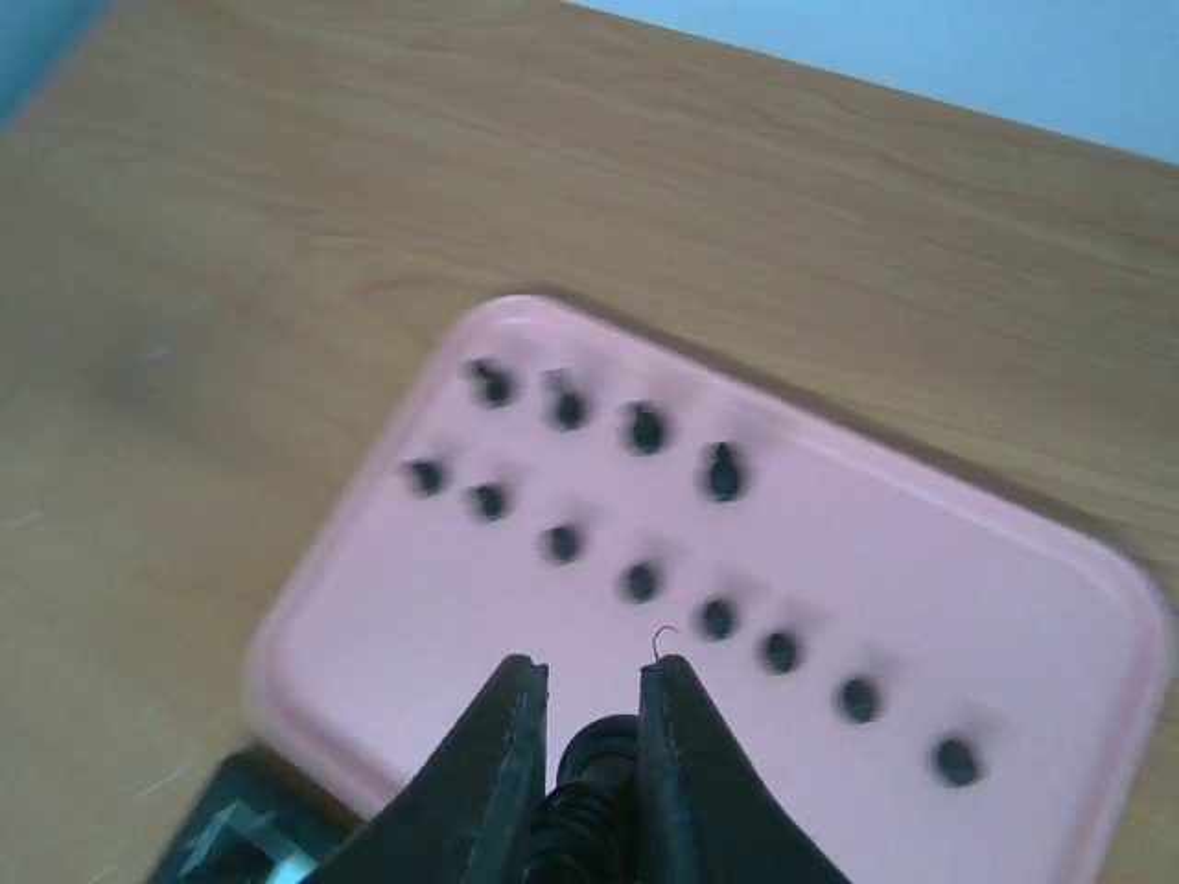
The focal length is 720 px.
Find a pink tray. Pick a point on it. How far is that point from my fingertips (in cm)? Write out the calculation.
Where the fingertips would meet: at (598, 696), depth: about 9.5 cm
Pink tray: at (1004, 636), depth: about 26.6 cm
Forward = object depth - fingertip depth = 26.6 - 9.5 = 17.1 cm
Right of the fingertips: about 15.3 cm
Down from the fingertips: about 3.9 cm
Straight-line distance = sqrt(forward^2 + right^2 + down^2) = sqrt(17.1^2 + 15.3^2 + 3.9^2) = 23.3 cm
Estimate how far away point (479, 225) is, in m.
0.375
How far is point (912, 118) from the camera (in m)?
0.349
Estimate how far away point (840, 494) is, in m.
0.294
